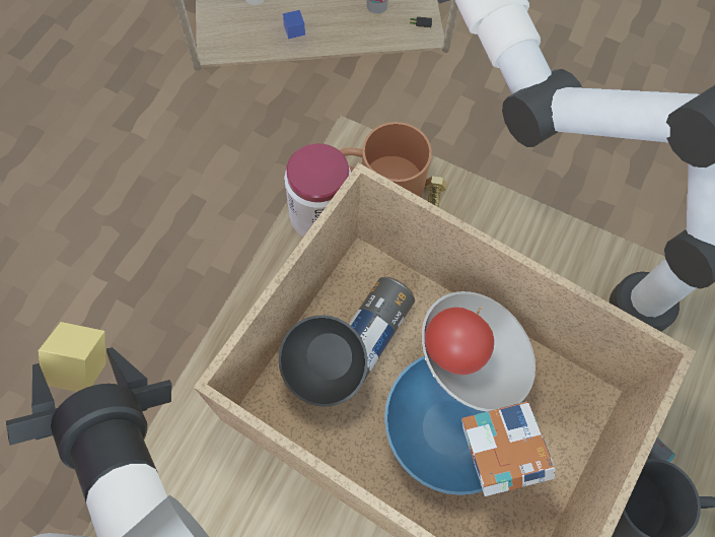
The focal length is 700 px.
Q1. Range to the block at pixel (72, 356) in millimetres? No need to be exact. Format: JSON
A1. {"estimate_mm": 558}

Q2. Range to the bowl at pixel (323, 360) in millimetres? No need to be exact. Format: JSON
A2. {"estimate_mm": 807}

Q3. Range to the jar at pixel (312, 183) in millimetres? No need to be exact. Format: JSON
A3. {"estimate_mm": 825}

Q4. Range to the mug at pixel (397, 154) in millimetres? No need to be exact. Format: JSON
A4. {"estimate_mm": 974}

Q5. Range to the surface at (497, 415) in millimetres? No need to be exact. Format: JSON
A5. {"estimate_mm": 733}

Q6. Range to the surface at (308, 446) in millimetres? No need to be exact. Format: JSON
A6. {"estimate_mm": 825}

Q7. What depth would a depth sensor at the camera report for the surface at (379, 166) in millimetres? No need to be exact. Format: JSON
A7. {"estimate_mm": 971}

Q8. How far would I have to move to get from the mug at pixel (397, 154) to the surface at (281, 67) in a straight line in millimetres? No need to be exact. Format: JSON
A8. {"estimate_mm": 1030}

